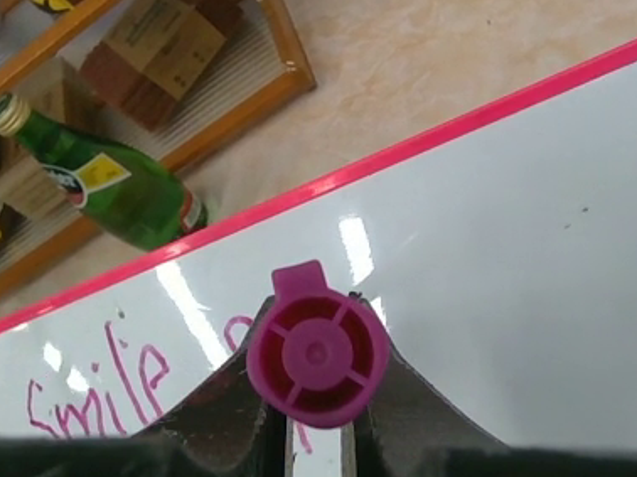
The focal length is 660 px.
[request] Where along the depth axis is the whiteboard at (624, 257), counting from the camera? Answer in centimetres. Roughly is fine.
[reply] 19
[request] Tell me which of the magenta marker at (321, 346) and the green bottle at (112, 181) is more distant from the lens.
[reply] green bottle
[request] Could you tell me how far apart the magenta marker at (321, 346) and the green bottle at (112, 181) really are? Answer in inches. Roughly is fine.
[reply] 17
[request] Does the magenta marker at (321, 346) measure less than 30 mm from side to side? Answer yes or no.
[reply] Yes
